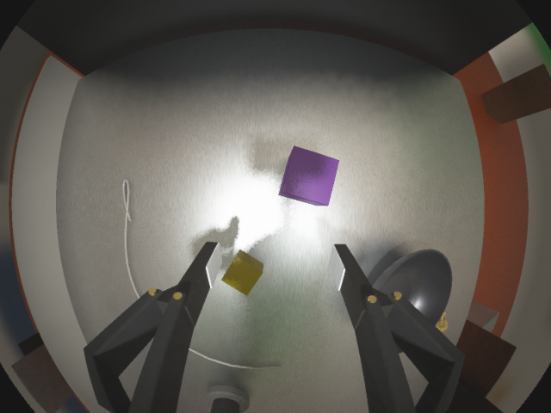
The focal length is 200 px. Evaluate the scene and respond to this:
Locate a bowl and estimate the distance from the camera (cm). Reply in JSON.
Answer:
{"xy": [420, 282], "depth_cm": 25.8}

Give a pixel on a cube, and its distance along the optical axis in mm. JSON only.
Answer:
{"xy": [309, 177], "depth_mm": 205}

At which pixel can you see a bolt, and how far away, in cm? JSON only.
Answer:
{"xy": [442, 323], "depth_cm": 25.6}

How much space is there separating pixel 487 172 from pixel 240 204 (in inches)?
105.34

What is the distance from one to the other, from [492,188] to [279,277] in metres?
2.716

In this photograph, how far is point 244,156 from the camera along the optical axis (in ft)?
0.835

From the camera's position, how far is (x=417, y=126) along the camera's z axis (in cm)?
26.8

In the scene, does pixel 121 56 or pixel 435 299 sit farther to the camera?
pixel 121 56

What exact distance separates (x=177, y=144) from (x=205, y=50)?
18.1 centimetres

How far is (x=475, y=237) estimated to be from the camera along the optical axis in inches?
10.94

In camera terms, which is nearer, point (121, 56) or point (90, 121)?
point (90, 121)

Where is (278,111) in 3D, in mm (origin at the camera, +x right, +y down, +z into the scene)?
(4, -134, 256)

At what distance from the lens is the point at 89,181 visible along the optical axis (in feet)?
0.791

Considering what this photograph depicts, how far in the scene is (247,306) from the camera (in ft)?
0.839

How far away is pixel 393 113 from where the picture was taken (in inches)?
10.43

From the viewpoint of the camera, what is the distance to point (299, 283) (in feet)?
0.849

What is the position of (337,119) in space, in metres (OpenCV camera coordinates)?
(0.092, -0.128, 0.260)

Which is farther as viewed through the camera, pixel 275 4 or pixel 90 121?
pixel 90 121

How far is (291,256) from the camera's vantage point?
258 mm

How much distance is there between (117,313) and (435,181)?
2.065 ft
